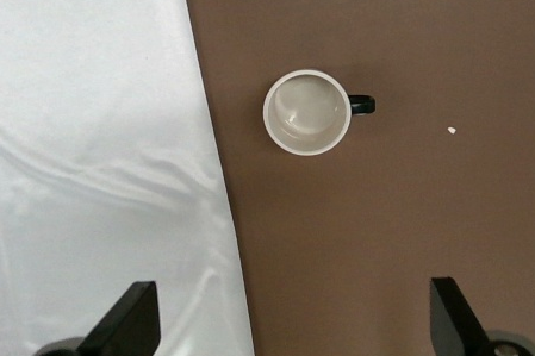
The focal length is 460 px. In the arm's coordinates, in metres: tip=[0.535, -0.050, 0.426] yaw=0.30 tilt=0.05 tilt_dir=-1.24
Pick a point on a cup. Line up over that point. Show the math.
Cup: pixel (308, 111)
Going straight down, the gripper lands at: (313, 108)
Error right in the image ≈ -0.007 m
Error up in the image ≈ -0.003 m
Image right, in the arm's axes = (cos(yaw), sin(yaw)) = (cos(0.30), sin(0.30)) = (0.955, 0.296)
Image up, in the arm's axes = (-sin(yaw), cos(yaw)) = (-0.296, 0.955)
Move = error right × image right + error up × image up = -0.007 × (0.955, 0.296) + (-0.003) × (-0.296, 0.955) = (-0.006, -0.005) m
Target = tip + move = (0.535, -0.050) + (-0.006, -0.005) = (0.529, -0.055) m
Length of the move = √((-0.006)² + (-0.005)²) = 0.008 m
Lined up before the move (within 0.02 m)? 0.008 < 0.02, so yes
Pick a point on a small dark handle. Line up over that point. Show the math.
Small dark handle: pixel (364, 104)
Going straight down, the gripper lands at: (313, 108)
Error right in the image ≈ 0.058 m
Error up in the image ≈ 0.015 m
Image right, in the arm's axes = (cos(yaw), sin(yaw)) = (cos(0.30), sin(0.30)) = (0.955, 0.296)
Image up, in the arm's axes = (-sin(yaw), cos(yaw)) = (-0.296, 0.955)
Move = error right × image right + error up × image up = 0.058 × (0.955, 0.296) + 0.015 × (-0.296, 0.955) = (0.051, 0.031) m
Target = tip + move = (0.535, -0.050) + (0.051, 0.031) = (0.586, -0.019) m
Length of the move = √(0.051² + 0.031²) = 0.060 m
Lined up before the move (within 0.02 m)? 0.060 ≥ 0.02, so no
